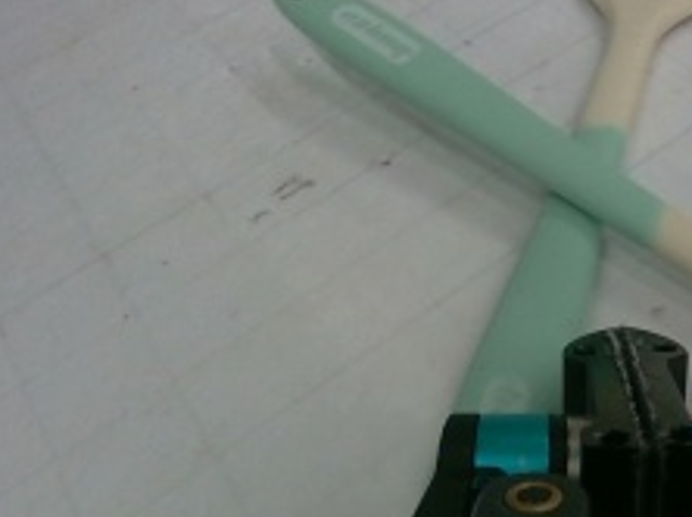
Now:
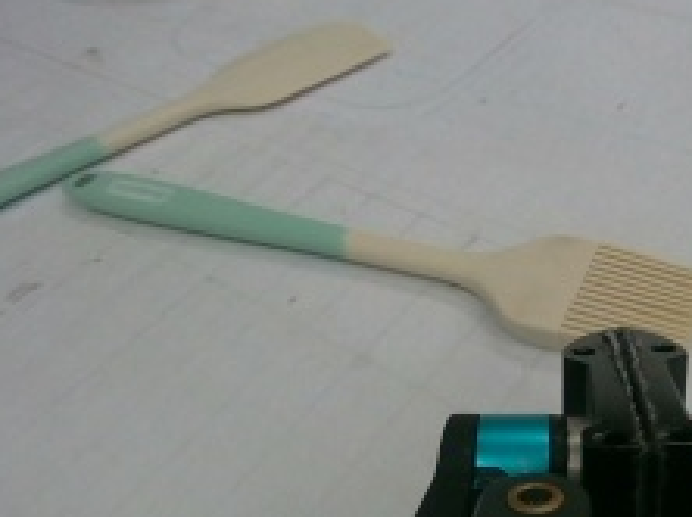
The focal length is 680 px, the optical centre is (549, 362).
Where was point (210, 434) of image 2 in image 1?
hidden
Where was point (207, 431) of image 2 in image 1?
hidden
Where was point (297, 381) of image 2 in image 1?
hidden
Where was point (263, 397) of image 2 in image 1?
hidden
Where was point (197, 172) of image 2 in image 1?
[527, 57]
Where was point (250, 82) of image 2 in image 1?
out of view
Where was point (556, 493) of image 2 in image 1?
on the gripper
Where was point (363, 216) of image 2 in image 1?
out of view
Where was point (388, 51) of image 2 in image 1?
out of view
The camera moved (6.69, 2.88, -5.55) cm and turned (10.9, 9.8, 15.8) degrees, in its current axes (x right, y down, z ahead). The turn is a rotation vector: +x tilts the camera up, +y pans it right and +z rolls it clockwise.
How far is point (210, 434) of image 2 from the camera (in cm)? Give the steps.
In image 1: hidden, so can't triangulate
Depth by eye: about 15.5 cm
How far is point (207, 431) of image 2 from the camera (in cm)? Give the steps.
In image 1: hidden, so can't triangulate
Depth by eye: about 15.6 cm
